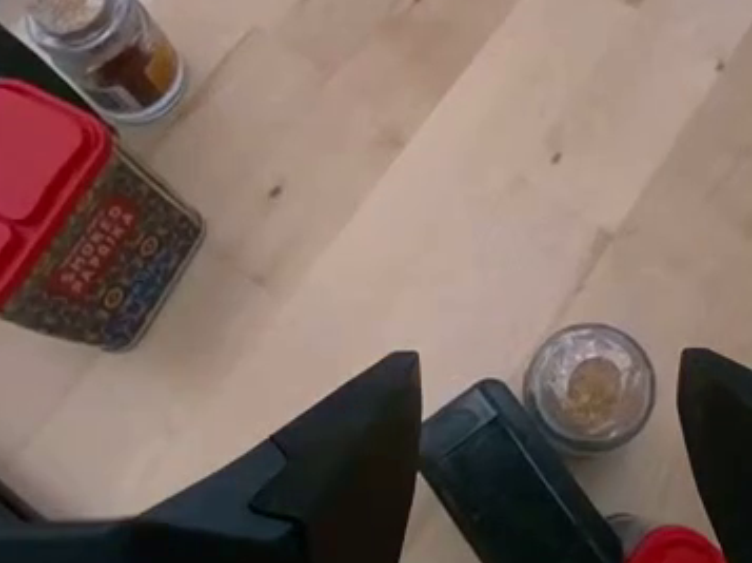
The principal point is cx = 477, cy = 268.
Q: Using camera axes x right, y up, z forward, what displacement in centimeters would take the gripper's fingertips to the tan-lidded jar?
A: [2.4, -1.5, 9.3]
